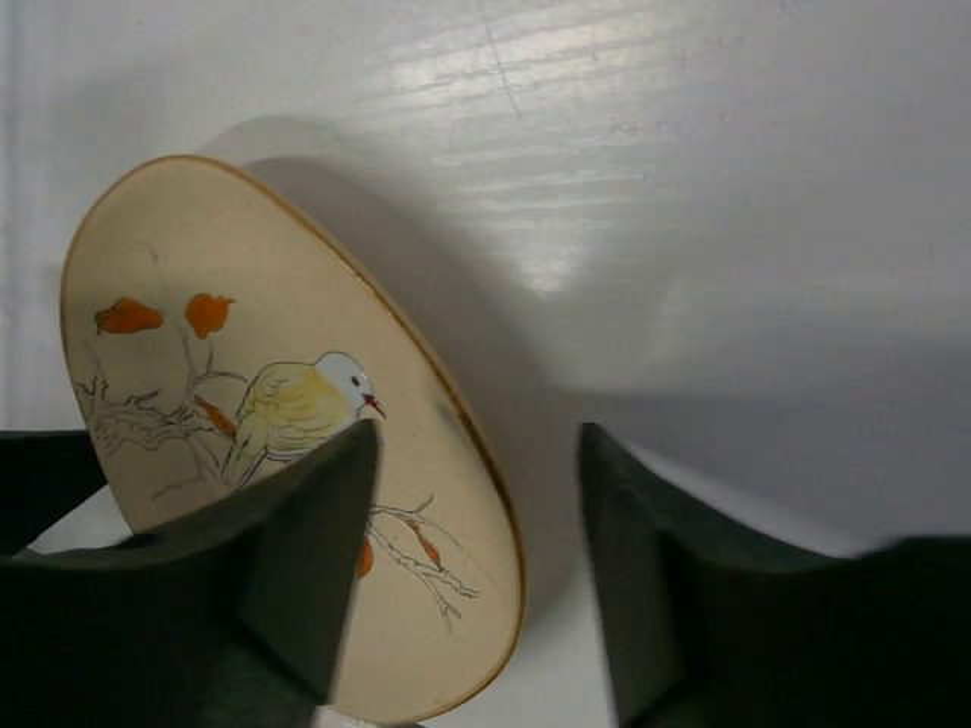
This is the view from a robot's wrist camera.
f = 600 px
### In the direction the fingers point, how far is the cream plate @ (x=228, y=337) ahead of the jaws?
4.6 cm

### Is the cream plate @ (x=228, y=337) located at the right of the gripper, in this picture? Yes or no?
No

